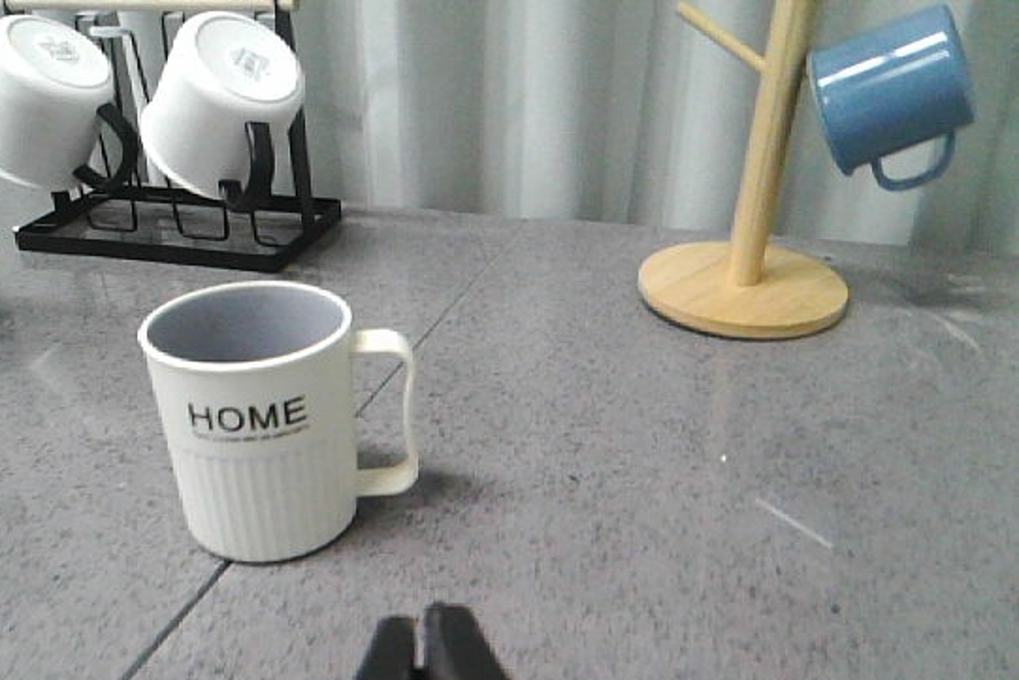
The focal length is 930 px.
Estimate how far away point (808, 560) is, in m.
0.38
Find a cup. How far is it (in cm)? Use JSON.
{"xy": [255, 441], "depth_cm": 35.2}
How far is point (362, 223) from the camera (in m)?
0.75
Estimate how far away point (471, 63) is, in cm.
73.6
